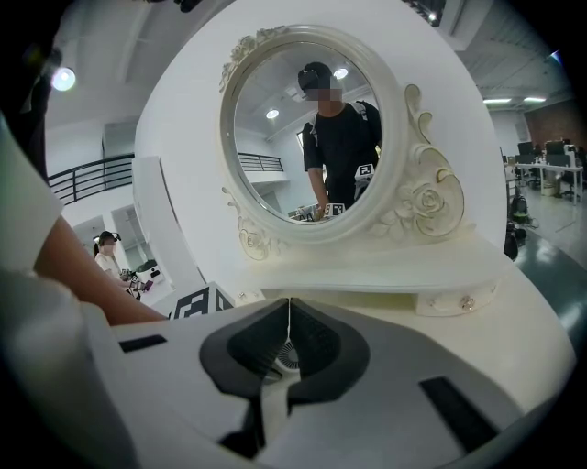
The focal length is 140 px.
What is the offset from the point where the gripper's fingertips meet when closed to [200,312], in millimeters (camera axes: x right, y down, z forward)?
(-90, 32, 11)

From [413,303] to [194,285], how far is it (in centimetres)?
136.2

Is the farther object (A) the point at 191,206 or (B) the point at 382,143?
(A) the point at 191,206

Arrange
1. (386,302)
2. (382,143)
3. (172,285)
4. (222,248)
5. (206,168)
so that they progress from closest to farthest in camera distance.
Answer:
1. (382,143)
2. (386,302)
3. (206,168)
4. (222,248)
5. (172,285)

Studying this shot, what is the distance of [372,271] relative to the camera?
23.9 cm

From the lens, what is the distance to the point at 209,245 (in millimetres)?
715

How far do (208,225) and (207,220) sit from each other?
30 mm

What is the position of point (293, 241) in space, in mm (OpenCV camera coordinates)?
(0, 27, 392)

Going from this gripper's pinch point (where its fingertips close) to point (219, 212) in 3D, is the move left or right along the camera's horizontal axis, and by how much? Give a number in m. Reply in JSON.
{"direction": "left", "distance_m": 0.299}

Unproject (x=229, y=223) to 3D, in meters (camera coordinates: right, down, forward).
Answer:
(-0.251, -0.035, 0.523)

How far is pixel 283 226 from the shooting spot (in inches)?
15.74

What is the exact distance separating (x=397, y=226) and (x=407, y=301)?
16.0 centimetres

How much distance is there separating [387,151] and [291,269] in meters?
0.367

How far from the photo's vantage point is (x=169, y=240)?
88.7 centimetres

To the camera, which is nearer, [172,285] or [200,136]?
[200,136]

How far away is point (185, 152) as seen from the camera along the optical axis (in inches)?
21.97

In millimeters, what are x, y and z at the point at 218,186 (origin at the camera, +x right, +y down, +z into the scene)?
(-285, -175, 482)

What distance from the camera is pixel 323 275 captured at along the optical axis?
0.975 ft

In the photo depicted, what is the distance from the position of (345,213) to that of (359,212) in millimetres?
35

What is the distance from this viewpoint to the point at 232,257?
610mm

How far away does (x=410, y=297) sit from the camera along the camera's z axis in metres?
0.224

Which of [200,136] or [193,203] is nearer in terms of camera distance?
[200,136]

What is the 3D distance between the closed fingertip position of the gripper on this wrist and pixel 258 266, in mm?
433

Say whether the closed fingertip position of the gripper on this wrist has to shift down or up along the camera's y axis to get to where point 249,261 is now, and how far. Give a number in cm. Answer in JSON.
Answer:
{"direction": "down", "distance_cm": 6.8}

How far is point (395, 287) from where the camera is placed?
18.0 cm

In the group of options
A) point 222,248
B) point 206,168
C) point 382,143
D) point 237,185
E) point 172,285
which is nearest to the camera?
point 382,143

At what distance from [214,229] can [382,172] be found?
2.237 ft
